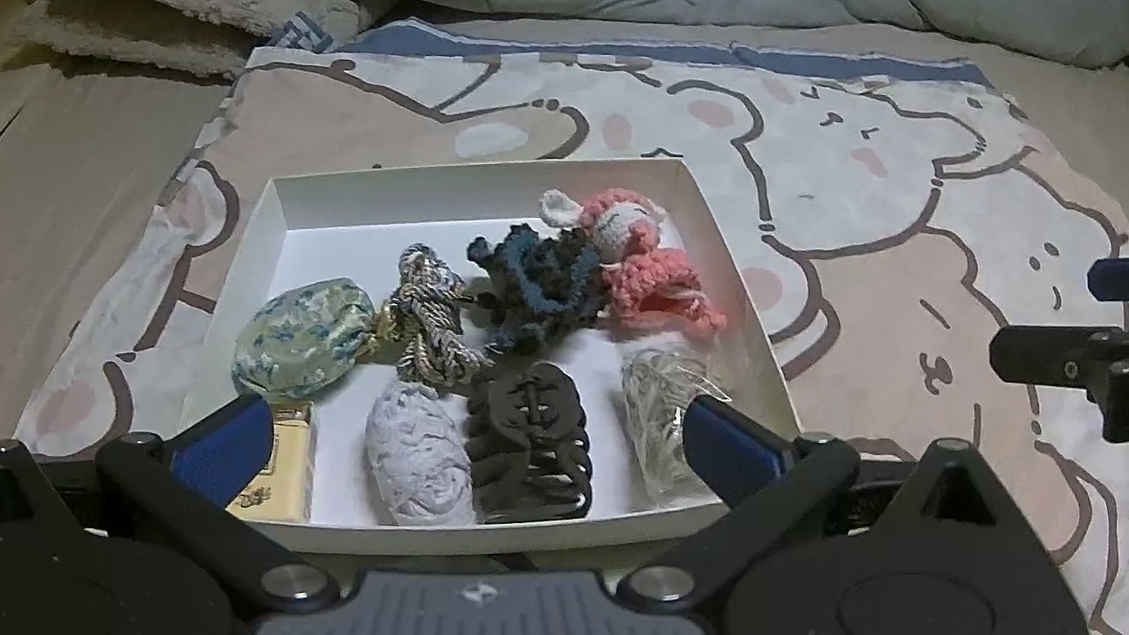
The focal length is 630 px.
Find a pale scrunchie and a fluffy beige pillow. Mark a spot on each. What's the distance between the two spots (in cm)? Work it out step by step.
Pale scrunchie: at (417, 452), depth ≈ 28.6 cm
Fluffy beige pillow: at (179, 5), depth ≈ 62.7 cm
Gap in the image plane ≈ 50.1 cm
Depth gap = 62.7 - 28.6 = 34.1 cm
Straight-line distance = √(gap in the image plane² + depth gap²) = √(50.1² + 34.1²) = 60.6 cm
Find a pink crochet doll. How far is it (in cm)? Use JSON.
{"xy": [647, 268], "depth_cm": 36.2}
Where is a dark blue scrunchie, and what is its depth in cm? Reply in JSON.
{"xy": [539, 281], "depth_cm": 36.2}
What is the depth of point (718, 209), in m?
0.470
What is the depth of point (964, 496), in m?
0.068
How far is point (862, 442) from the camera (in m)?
0.310
